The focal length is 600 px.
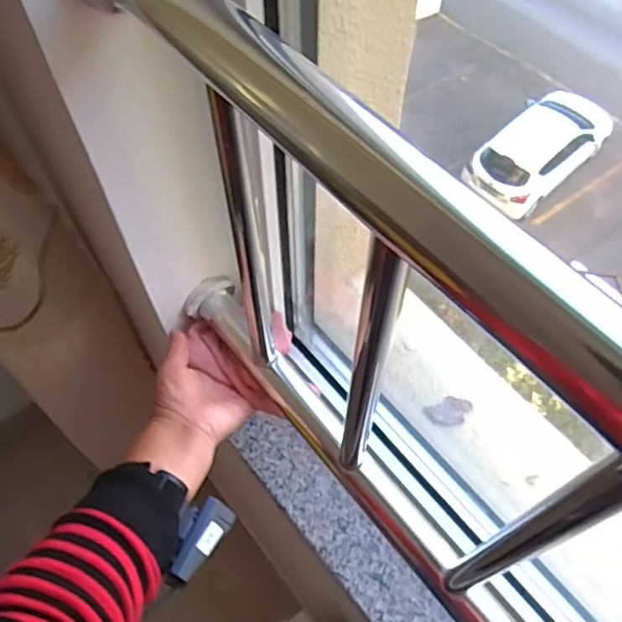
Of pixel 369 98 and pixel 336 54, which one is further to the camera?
pixel 369 98

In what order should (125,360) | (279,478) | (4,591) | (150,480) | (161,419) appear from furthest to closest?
(125,360) > (279,478) > (161,419) > (150,480) > (4,591)

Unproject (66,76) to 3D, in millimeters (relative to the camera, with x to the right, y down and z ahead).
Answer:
(-148, -142, 362)

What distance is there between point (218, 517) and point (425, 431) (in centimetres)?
29.8

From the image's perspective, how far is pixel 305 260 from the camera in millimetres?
630

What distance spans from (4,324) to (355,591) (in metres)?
0.503

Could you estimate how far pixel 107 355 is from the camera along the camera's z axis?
89.3cm

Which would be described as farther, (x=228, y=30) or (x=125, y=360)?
(x=125, y=360)

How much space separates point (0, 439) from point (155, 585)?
108.5 centimetres

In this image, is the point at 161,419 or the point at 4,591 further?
the point at 161,419

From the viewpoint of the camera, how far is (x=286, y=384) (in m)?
0.588

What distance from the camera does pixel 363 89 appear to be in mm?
552

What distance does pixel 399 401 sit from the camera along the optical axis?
0.721 meters

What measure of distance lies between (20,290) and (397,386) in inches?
17.91

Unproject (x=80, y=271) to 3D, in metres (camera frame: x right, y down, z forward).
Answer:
(-0.299, -0.052, 0.776)

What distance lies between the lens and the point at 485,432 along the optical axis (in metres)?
0.722

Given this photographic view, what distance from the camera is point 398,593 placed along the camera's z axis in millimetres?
618

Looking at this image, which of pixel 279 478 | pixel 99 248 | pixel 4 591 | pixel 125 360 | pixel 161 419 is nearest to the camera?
pixel 4 591

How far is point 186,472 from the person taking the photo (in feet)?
1.635

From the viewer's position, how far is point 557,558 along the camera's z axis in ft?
2.110

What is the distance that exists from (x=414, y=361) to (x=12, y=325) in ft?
1.621

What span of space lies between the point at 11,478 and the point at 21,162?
959 mm

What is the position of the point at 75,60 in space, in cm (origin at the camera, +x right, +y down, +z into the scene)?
(-14.0, -14.9, 35.7)
